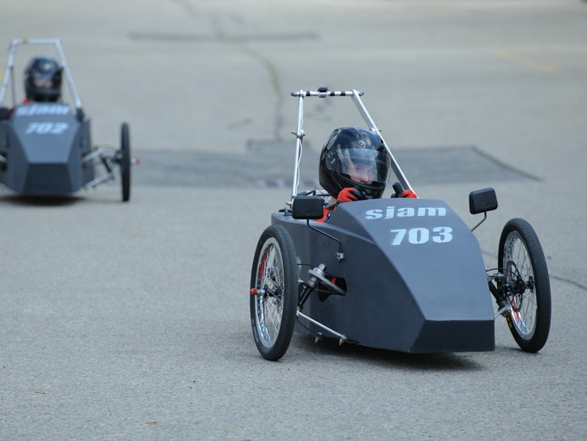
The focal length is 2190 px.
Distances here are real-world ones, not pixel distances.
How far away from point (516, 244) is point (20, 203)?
49.6ft

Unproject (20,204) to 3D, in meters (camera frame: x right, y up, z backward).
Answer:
(-3.49, 0.21, -28.05)

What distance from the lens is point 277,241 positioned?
13156mm

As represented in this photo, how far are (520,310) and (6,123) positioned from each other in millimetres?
14804

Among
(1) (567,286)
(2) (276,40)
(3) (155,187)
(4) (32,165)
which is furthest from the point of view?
(2) (276,40)

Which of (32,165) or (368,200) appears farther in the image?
(32,165)

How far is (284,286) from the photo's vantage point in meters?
12.5

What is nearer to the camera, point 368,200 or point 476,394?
point 476,394

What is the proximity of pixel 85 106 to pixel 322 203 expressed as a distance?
3195 centimetres

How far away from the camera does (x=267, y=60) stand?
58.9 metres

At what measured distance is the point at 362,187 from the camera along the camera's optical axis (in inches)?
576

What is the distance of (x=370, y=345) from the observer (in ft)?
42.1

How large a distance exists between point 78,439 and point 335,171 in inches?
194

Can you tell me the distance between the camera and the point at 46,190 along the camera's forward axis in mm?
26598

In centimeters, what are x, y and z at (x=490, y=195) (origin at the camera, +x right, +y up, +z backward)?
(125, 16, -1390)

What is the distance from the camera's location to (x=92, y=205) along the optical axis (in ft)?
91.0

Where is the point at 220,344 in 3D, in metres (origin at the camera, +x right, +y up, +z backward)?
(-0.47, -0.80, -14.17)

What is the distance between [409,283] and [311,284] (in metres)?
1.26

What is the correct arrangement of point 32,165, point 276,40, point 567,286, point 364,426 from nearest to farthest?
point 364,426
point 567,286
point 32,165
point 276,40

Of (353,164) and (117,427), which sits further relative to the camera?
(353,164)

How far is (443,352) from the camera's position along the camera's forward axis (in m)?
12.6

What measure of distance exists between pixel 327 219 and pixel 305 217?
2.04 feet

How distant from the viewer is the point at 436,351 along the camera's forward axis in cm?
1221
